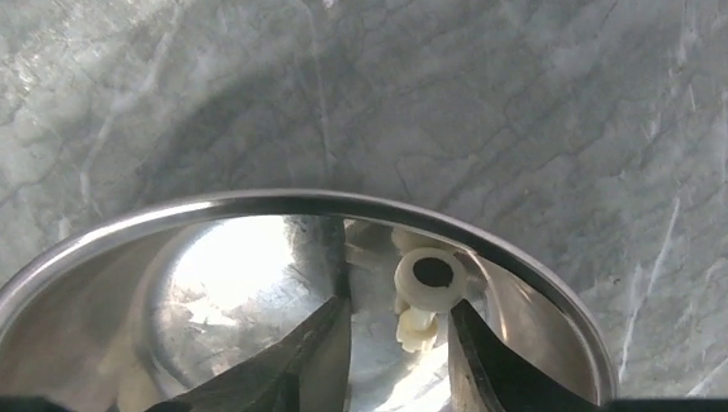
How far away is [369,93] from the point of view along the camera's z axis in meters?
0.120

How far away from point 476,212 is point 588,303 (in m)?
0.048

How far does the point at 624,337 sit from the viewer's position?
0.160m

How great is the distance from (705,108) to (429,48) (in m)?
0.066

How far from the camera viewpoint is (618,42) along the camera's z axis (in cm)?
11.3

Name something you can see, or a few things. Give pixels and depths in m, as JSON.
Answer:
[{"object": "steel bowl", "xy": [251, 200], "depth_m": 0.088}]

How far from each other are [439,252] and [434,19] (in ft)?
0.175

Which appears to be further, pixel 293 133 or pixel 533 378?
pixel 293 133

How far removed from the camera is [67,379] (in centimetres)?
12.9

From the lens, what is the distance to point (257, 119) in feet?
0.405

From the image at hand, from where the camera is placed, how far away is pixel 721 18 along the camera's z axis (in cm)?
11.0

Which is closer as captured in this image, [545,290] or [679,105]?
[545,290]

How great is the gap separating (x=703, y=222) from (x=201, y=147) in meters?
0.127

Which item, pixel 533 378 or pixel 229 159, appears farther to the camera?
pixel 229 159

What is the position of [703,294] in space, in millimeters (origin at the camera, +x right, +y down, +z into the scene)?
(100, 26, 151)

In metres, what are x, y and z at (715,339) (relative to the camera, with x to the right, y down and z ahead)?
(0.111, 0.042, 0.161)

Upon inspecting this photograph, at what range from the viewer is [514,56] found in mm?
115

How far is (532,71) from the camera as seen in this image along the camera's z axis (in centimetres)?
11.7
